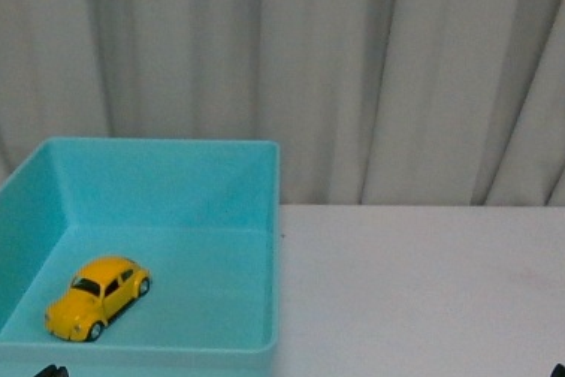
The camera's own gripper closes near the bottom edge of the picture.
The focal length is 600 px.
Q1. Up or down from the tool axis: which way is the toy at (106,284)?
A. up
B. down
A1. B.

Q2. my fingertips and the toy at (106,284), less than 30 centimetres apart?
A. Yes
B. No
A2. B.

